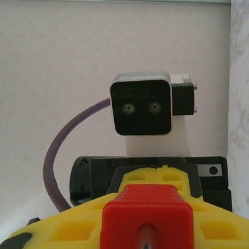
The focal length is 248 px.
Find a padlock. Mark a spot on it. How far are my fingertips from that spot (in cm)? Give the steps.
Where the fingertips would meet: pixel (148, 207), depth: about 9.3 cm
Padlock: pixel (145, 223), depth: about 5.7 cm
Forward = object depth - fingertip depth = 5.7 - 9.3 = -3.6 cm
Right of the fingertips: about -0.1 cm
Down from the fingertips: about -1.0 cm
Distance = sqrt(forward^2 + right^2 + down^2) = sqrt((-3.6)^2 + (-0.1)^2 + (-1.0)^2) = 3.7 cm
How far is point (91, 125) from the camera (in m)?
0.784
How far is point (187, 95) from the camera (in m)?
0.174
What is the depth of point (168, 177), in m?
0.148
